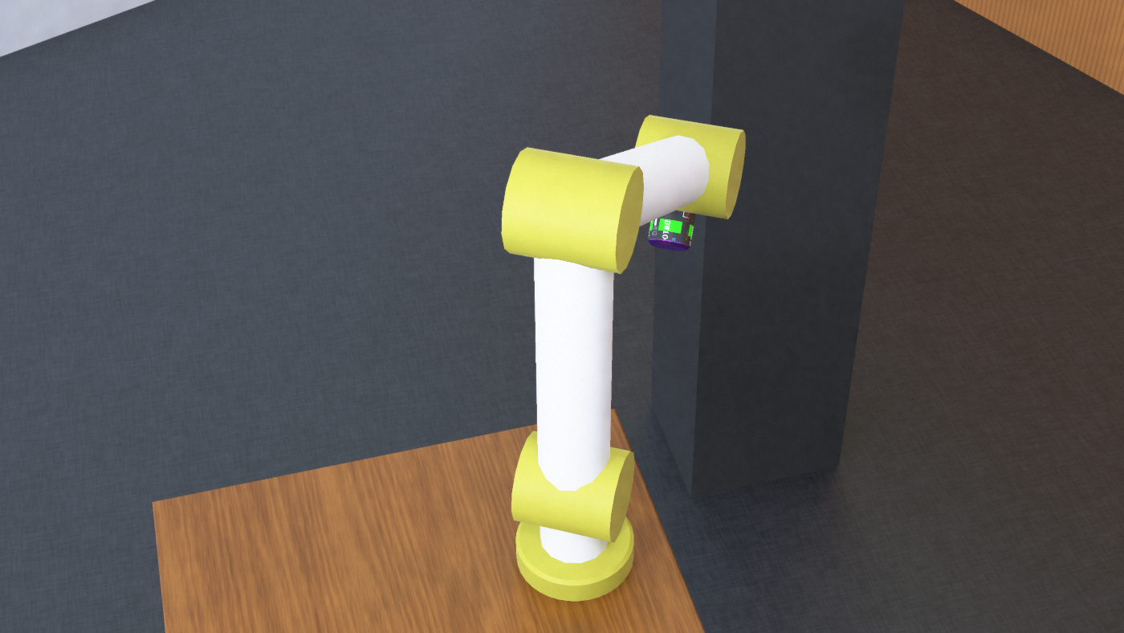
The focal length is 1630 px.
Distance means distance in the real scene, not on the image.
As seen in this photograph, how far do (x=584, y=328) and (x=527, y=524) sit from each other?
0.343 meters

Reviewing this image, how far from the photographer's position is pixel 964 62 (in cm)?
418.0

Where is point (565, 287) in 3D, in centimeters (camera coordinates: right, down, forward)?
(0.3, -2.7, 151.8)

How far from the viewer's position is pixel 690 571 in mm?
2979

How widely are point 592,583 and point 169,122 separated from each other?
2.625 m

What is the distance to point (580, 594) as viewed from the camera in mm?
1759

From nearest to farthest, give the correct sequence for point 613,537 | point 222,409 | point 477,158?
point 613,537 < point 222,409 < point 477,158

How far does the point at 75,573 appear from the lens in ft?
9.852

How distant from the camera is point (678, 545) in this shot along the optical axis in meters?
3.024

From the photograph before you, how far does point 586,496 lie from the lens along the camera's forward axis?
1686mm

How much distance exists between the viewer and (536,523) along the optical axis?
1725mm

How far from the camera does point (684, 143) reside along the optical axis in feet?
5.721

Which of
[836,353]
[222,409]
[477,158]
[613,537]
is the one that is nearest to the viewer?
[613,537]

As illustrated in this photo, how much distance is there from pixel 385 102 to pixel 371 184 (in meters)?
0.335

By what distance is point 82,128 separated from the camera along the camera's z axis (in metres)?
4.038

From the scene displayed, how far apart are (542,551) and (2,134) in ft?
8.918

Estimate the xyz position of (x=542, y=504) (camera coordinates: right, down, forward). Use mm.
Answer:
(-21, 196, 1701)

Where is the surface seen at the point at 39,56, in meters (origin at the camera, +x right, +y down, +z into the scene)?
(-1.371, -0.682, 4.279)

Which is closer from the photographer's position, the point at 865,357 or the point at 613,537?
the point at 613,537

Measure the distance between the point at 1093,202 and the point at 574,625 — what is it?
2.412 meters

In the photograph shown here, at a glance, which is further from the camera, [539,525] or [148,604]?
[148,604]

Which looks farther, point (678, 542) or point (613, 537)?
point (678, 542)

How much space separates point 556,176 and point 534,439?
0.364 meters
